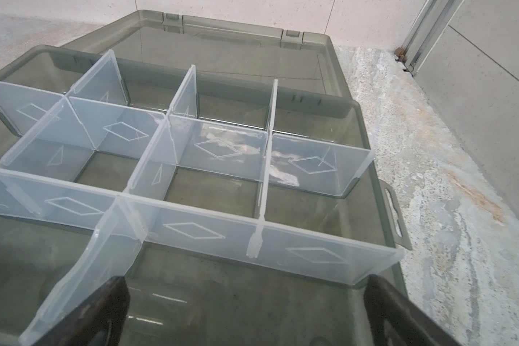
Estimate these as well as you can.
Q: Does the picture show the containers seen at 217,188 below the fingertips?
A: no
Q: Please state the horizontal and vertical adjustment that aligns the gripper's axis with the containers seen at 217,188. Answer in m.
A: left by 0.021; down by 0.030
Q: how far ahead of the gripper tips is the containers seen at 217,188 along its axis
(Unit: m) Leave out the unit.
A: 0.107
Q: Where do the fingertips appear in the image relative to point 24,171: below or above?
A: below
